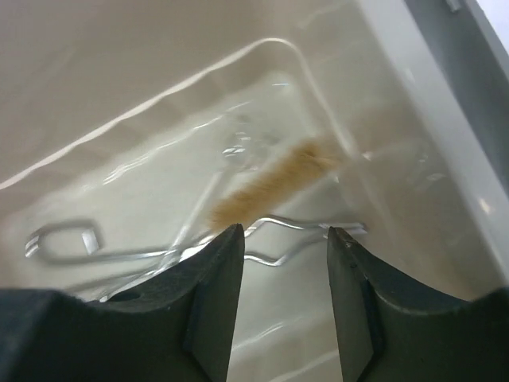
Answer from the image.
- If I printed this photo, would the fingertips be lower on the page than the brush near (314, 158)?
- Yes.
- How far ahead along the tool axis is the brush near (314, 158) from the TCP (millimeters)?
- Depth-wise, along the approach, the brush near (314, 158) lies in front of the fingers by 87 millimeters.
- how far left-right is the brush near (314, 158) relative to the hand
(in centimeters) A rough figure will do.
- The lateral offset of the brush near (314, 158) from the gripper fingertips is 2 centimeters right.
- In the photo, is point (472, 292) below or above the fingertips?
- Point (472, 292) appears below the fingertips in the photo.
